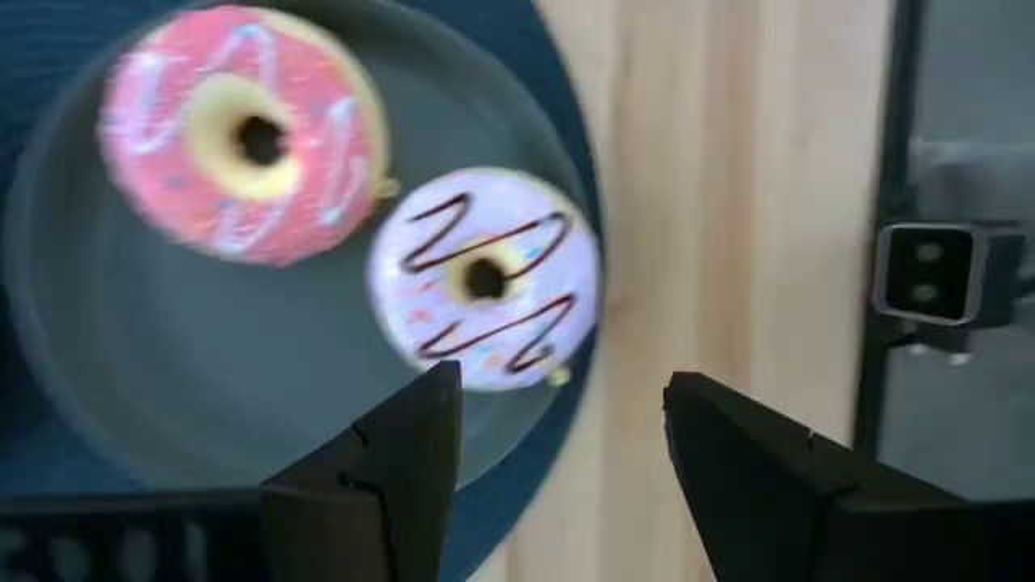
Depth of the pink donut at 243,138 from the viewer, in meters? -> From the viewpoint of this photo, the pink donut at 243,138 is 0.167m away.
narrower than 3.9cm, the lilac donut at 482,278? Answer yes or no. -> No.
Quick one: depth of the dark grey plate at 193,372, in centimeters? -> The dark grey plate at 193,372 has a depth from the camera of 18.6cm.
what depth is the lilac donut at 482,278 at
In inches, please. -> Measured from the camera, the lilac donut at 482,278 is 7.3in away.
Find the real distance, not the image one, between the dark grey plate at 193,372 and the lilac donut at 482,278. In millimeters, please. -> A straight line from the dark grey plate at 193,372 to the lilac donut at 482,278 would be 109mm long.
